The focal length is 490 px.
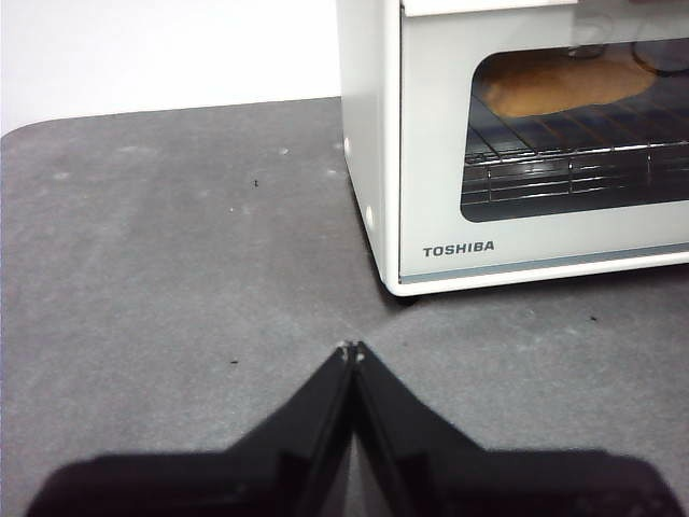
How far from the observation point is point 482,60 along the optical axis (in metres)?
0.219

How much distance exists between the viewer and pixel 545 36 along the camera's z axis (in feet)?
0.702

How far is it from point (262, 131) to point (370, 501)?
535 millimetres

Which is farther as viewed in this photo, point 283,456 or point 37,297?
point 37,297

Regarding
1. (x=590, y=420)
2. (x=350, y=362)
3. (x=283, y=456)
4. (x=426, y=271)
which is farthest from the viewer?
(x=426, y=271)

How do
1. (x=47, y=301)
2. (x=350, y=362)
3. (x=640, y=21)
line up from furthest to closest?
(x=47, y=301) → (x=640, y=21) → (x=350, y=362)

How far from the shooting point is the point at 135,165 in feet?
1.693

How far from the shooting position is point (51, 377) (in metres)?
0.277

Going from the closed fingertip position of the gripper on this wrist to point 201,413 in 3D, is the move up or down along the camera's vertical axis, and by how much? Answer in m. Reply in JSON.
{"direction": "down", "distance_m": 0.050}

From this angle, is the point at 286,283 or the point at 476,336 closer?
the point at 476,336

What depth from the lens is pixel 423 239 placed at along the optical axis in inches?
10.59

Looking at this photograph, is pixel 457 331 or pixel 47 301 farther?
pixel 47 301

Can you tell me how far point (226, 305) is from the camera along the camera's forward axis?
0.323m

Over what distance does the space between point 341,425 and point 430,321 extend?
0.208 metres

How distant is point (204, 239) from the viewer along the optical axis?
0.389 meters

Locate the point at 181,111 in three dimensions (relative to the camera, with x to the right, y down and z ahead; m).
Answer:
(-0.231, -0.199, 0.663)

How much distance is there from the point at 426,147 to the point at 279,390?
14.9 centimetres

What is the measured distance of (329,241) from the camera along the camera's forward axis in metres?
0.379

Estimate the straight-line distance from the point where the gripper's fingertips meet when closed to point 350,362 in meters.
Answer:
0.010

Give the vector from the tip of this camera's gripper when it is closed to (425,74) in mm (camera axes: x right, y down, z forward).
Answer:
(32, -112, 95)

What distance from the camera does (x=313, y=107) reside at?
65.1cm

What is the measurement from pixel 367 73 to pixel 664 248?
0.203 metres

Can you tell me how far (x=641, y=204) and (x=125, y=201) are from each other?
40.8 cm

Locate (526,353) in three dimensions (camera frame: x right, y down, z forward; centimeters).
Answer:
(9.8, 5.4, 27.7)

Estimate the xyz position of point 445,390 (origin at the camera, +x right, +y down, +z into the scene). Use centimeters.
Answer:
(4.9, 7.0, 25.9)

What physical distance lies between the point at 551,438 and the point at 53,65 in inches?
27.23

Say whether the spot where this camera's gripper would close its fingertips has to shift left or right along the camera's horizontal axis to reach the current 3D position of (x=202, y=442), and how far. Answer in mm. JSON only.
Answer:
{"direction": "left", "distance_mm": 74}
